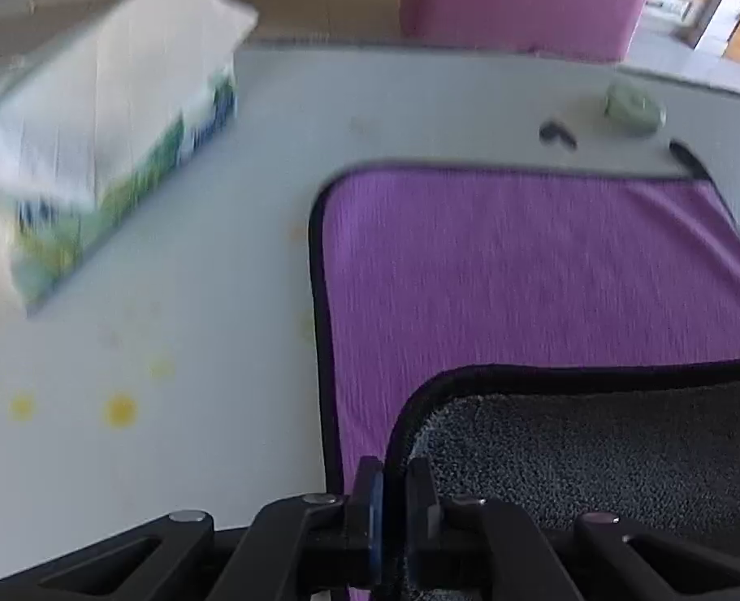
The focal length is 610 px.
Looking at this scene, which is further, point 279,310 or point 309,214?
point 309,214

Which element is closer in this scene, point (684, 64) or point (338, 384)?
point (338, 384)

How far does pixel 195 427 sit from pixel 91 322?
0.077 metres

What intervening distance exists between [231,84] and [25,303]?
0.166 m

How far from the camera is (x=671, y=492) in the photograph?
0.165 meters

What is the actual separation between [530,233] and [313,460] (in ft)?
0.569

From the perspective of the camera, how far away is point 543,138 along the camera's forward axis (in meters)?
0.385

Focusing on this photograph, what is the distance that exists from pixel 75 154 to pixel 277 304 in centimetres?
12.3

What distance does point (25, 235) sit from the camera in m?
0.234

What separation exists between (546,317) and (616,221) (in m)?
0.094

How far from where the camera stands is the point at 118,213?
0.289 meters

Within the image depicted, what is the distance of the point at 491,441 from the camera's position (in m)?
0.158

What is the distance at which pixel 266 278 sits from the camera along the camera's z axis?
29.8cm

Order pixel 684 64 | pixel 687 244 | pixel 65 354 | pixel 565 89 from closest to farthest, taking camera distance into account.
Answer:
pixel 65 354 → pixel 687 244 → pixel 565 89 → pixel 684 64

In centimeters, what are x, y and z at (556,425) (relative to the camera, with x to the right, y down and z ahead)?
(5.3, 3.5, 16.3)

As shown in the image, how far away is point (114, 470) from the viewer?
23.7 centimetres

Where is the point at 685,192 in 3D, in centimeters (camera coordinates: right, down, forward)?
(21.4, -7.6, 36.9)

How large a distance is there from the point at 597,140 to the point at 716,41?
217.0cm

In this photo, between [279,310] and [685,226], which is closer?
[279,310]

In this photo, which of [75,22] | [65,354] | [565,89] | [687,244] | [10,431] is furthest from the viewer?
[75,22]

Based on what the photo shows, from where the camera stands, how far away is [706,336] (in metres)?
0.307

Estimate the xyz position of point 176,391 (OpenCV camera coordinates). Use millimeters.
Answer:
(-87, 40, 261)

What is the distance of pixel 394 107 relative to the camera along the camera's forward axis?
1.249 feet
